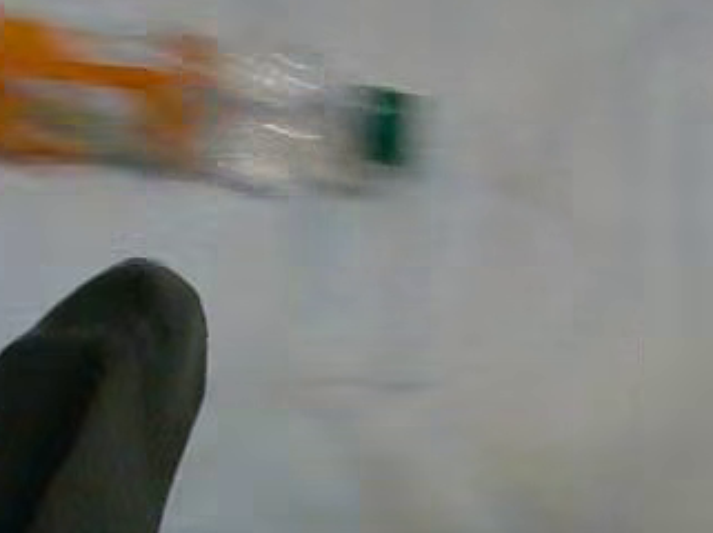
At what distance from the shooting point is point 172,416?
9.4 centimetres

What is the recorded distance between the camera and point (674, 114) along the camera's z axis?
40.3cm

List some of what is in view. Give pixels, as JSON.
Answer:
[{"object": "clear plastic bottle", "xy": [176, 112]}]

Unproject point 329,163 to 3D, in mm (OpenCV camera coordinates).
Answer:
(-12, -46, 395)

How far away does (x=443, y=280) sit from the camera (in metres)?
0.34

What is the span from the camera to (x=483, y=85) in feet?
1.42

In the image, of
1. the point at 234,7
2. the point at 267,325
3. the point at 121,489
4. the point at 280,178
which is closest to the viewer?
the point at 121,489

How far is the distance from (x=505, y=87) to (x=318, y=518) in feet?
0.78

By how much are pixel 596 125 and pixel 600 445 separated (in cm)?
17.2

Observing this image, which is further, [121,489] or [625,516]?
[625,516]

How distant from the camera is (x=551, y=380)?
0.30m

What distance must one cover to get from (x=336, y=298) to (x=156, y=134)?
10.8 cm

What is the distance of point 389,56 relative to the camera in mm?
460

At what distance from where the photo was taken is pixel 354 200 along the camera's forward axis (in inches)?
14.80

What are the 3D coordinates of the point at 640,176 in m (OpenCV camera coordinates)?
(0.121, -0.038, 0.372)

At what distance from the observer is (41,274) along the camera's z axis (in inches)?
14.02

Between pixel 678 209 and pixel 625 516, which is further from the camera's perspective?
pixel 678 209

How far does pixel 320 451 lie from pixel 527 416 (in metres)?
0.07
